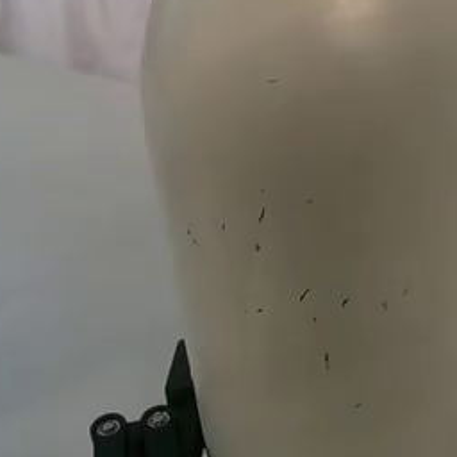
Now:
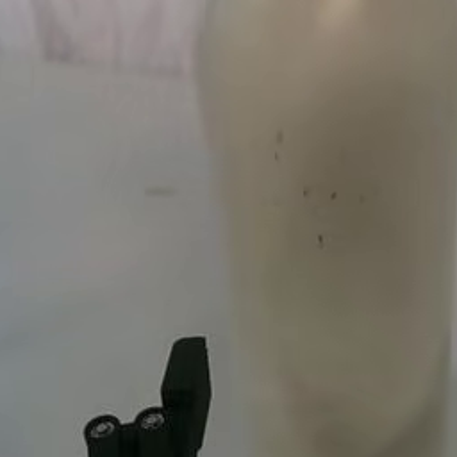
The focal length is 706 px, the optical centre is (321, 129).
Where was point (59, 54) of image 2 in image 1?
[87, 63]
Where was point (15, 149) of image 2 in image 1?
[45, 166]
